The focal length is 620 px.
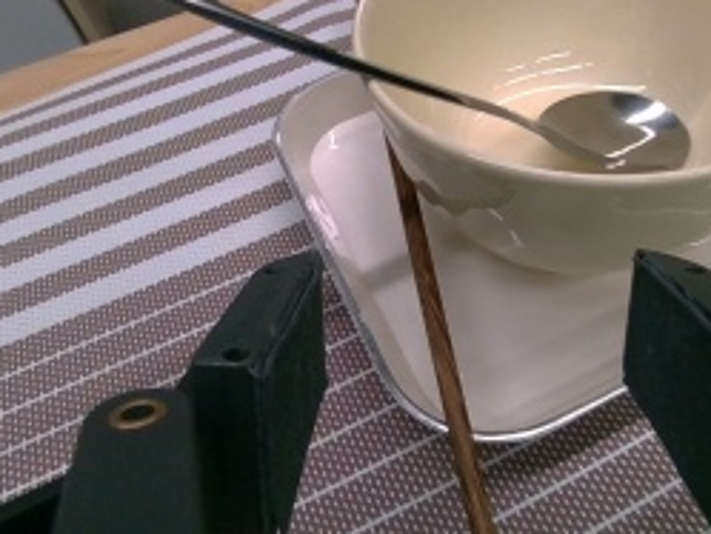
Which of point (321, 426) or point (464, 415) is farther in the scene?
point (321, 426)

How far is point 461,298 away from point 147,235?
0.372ft

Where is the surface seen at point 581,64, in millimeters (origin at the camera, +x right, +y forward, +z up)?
(76, 201, 68)

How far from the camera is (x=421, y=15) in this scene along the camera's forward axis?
7.15 inches

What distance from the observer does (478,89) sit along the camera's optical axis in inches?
7.81

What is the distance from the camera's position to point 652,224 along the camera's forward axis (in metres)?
0.129

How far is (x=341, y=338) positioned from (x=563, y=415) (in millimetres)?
71

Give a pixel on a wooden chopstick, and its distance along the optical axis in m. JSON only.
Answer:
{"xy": [438, 335], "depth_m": 0.154}

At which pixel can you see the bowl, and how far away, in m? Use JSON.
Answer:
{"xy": [609, 49], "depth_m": 0.197}

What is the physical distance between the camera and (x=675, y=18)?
18.2cm

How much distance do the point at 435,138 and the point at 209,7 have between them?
0.051 m

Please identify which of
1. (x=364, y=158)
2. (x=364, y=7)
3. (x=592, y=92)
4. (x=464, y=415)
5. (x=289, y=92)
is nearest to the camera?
(x=464, y=415)

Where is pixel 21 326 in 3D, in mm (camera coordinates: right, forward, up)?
(-107, 210, -19)

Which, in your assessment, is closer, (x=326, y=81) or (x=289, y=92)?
(x=326, y=81)

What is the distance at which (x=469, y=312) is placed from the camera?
17.9cm

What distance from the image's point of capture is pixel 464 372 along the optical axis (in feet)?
0.553

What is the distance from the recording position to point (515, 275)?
0.602ft

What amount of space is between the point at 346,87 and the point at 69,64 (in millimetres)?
180

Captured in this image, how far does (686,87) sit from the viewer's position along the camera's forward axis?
0.188 meters
